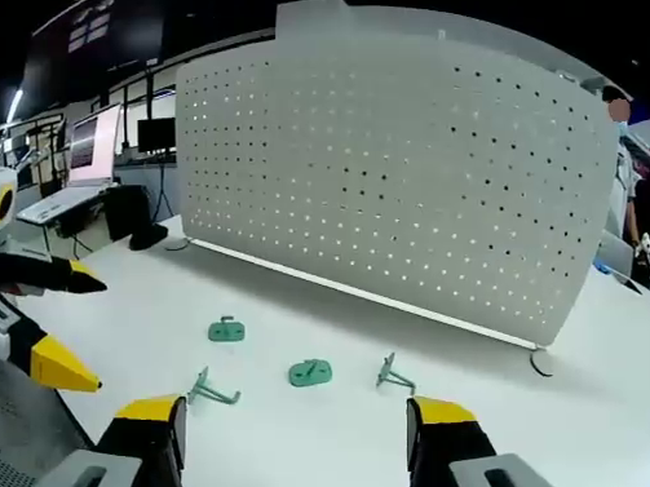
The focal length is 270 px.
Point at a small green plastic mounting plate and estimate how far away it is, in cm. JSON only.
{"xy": [314, 371], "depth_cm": 26.7}
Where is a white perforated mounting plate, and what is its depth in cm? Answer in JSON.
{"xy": [428, 173], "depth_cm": 28.2}
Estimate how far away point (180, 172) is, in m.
0.492
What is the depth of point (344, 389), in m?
0.256
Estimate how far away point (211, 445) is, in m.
0.195
